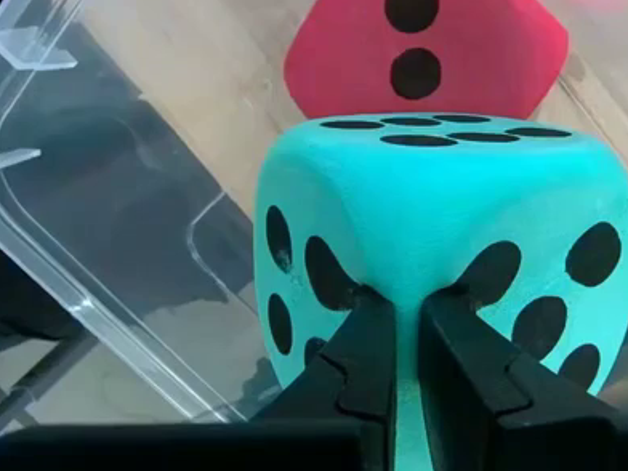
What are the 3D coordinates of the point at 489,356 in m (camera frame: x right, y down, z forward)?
(0.025, 0.017, 0.072)

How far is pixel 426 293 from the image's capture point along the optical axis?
99mm

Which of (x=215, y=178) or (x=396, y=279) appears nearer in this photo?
(x=396, y=279)

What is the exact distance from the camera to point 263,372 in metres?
0.360

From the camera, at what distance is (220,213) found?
0.310 metres

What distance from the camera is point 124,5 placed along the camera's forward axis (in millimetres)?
270

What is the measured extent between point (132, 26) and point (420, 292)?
24.0 centimetres

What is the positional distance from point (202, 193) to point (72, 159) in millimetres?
81

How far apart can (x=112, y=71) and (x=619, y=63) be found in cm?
25.4

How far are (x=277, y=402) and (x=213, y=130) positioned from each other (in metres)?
0.243

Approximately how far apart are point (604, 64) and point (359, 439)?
24.6 cm

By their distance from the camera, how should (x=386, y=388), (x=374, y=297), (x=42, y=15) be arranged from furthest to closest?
(x=42, y=15) → (x=374, y=297) → (x=386, y=388)

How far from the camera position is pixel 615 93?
0.745ft

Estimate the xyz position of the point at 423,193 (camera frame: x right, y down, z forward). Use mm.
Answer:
(22, -8, 102)

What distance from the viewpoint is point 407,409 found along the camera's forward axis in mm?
101

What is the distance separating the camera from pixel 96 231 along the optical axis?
1.113 feet

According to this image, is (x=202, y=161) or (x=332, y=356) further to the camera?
(x=202, y=161)

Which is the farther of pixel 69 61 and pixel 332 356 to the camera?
pixel 69 61

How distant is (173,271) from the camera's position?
0.339 m

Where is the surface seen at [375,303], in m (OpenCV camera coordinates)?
(0.011, 0.012, 0.095)

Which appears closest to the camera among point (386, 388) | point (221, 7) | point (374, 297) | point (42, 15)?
point (386, 388)

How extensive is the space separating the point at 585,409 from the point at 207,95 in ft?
0.842

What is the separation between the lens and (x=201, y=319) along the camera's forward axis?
35.1 centimetres
